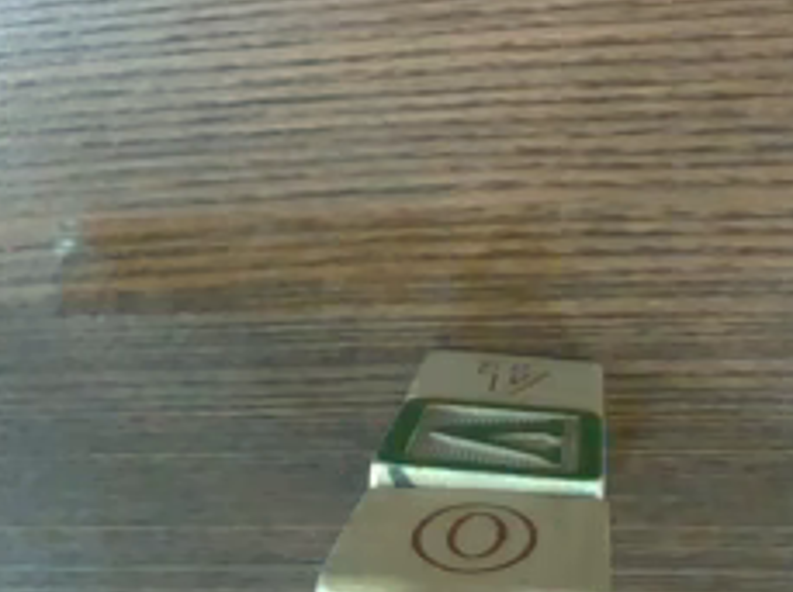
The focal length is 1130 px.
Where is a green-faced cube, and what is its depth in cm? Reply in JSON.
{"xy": [462, 444], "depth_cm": 15.2}
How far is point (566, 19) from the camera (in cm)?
18.0
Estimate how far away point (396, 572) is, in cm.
11.8
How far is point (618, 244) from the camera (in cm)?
19.0
